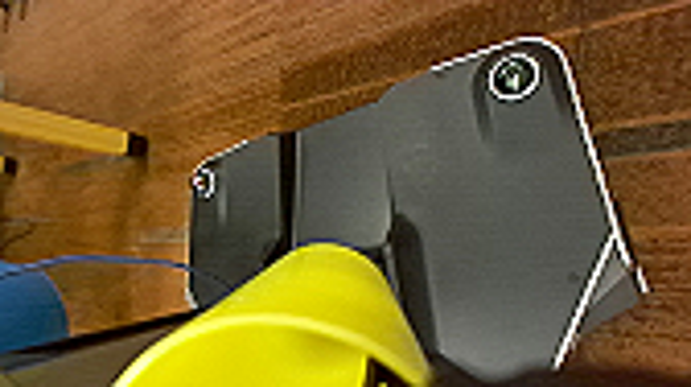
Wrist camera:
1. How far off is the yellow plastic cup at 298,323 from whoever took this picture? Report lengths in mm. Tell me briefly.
Along the camera's viewing axis, the yellow plastic cup at 298,323 is 98 mm out.
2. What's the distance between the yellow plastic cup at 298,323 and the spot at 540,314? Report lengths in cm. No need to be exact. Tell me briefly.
From the yellow plastic cup at 298,323 to the spot at 540,314 it is 38 cm.
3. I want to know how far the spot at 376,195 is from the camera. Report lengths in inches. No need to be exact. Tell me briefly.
The spot at 376,195 appears at a camera distance of 21 in.
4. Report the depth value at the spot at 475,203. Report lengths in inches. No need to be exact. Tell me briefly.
From where the picture was taken, the spot at 475,203 is about 18 in away.
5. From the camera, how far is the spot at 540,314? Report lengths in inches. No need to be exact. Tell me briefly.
The depth of the spot at 540,314 is 15 in.
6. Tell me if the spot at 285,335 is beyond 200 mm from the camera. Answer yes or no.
No.
